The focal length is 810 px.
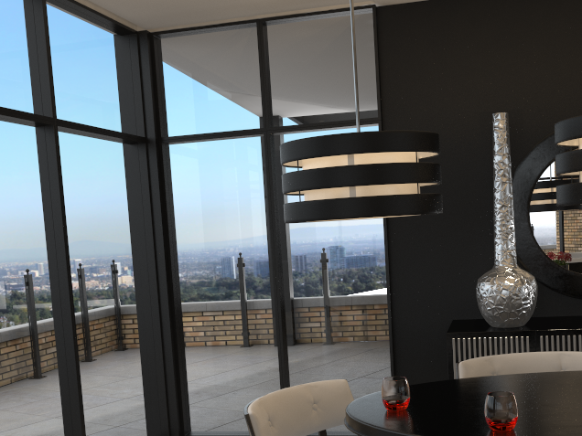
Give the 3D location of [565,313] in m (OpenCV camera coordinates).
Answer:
(1.68, 0.59, 4.88)

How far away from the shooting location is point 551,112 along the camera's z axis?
16.1 feet

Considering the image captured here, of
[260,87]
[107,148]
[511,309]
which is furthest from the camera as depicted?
[260,87]

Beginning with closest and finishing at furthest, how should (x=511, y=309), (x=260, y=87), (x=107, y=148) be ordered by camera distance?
(x=511, y=309)
(x=107, y=148)
(x=260, y=87)

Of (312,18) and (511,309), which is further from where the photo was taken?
(312,18)

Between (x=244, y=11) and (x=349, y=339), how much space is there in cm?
215

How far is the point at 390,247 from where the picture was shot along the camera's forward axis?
5.15 m

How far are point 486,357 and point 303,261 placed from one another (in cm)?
206

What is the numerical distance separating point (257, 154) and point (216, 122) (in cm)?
35

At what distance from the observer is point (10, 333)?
3885 mm

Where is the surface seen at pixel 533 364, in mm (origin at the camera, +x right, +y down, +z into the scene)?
(1035, 623, 3389)

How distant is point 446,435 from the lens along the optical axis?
7.52 ft

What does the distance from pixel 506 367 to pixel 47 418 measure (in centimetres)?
233

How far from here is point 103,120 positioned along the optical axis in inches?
197

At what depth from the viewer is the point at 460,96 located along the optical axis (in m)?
5.05

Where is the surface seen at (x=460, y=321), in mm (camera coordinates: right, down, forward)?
(1053, 639, 4954)

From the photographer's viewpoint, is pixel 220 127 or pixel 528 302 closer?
pixel 528 302

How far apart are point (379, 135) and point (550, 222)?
8.97 feet

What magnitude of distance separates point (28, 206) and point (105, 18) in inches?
56.7

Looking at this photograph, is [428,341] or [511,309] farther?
[428,341]

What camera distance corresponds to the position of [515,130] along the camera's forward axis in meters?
4.97

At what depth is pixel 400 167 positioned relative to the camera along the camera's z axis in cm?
252

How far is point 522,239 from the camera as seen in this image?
4.93 metres
